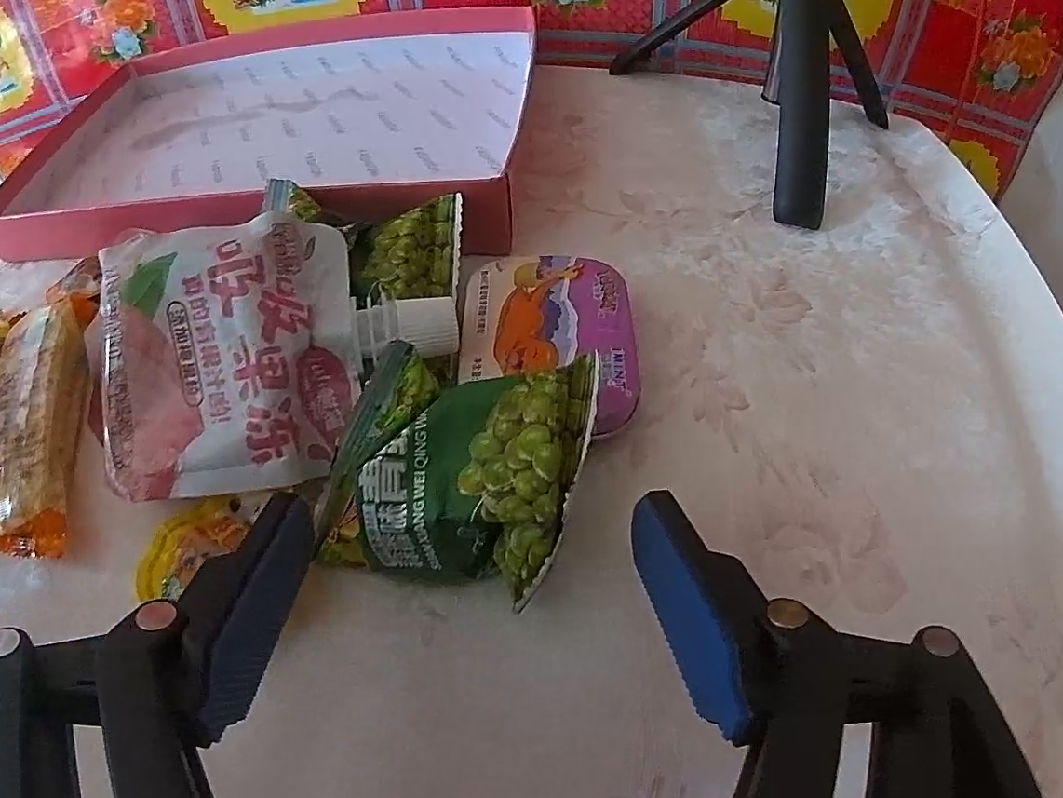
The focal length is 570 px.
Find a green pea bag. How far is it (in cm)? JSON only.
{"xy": [461, 488], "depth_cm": 11.4}
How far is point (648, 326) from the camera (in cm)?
17.2
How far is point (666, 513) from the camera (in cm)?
9.9
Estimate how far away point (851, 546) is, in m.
0.12
